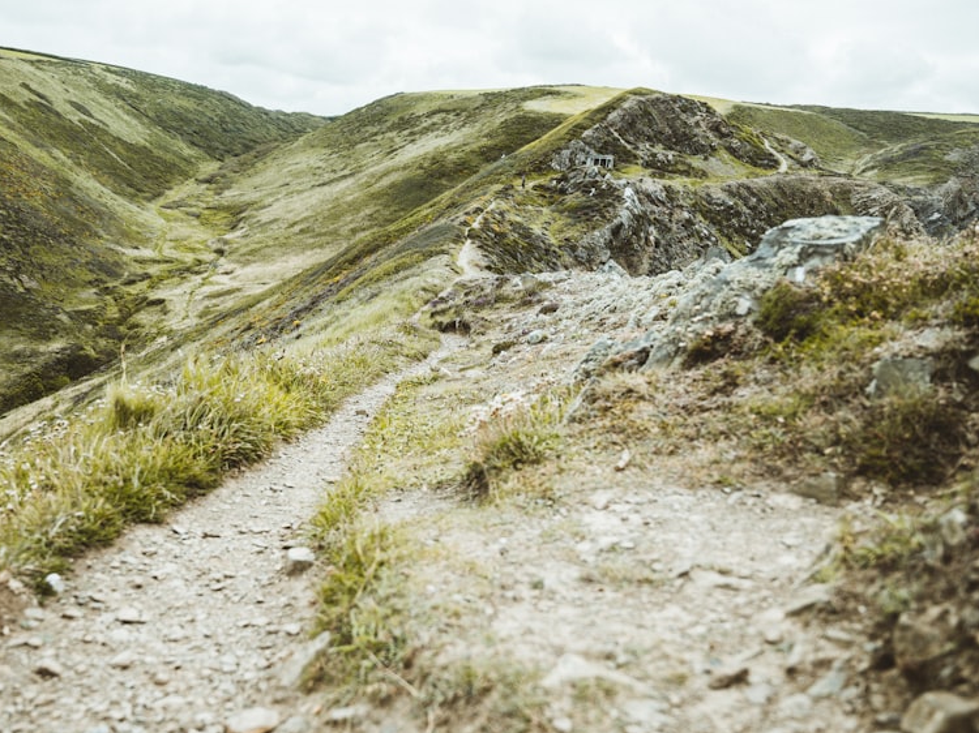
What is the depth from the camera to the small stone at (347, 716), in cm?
462.9
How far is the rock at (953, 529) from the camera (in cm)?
407.8
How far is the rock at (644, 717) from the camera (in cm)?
386.1
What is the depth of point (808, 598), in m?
4.453
